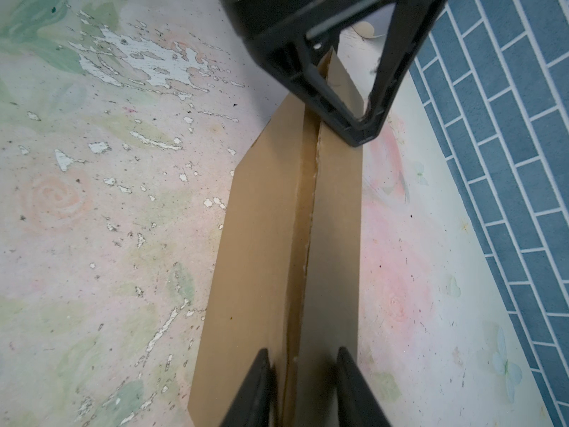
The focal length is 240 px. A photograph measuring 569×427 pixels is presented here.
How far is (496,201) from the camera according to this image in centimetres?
46.5

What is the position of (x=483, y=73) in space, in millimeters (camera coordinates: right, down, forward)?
(375, -247, 438)

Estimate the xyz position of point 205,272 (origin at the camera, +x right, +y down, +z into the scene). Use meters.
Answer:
(-0.070, 0.050, 0.220)

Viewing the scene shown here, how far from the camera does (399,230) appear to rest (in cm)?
36.5

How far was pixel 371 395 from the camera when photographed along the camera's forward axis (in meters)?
0.065

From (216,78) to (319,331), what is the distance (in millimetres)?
277

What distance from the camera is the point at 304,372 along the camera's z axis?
3.16 inches

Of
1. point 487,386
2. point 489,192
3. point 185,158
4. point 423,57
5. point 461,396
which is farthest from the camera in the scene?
point 423,57

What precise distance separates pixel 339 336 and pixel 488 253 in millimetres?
587

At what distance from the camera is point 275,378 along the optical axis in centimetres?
8.2

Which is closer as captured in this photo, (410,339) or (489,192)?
(410,339)

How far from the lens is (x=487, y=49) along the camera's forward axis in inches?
16.81

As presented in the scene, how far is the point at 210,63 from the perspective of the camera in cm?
28.1

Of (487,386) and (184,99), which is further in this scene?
(487,386)

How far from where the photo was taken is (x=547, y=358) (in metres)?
0.451

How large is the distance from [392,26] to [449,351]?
42.7 cm

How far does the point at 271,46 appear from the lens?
7.0 cm

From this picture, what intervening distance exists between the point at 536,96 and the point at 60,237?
2.146ft

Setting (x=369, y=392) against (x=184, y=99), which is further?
(x=184, y=99)

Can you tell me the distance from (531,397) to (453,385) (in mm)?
280

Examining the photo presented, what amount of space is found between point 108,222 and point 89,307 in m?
0.059

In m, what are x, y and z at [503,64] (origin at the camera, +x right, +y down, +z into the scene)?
(0.390, -0.249, 0.413)

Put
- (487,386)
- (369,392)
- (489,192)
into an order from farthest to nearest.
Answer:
(489,192)
(487,386)
(369,392)
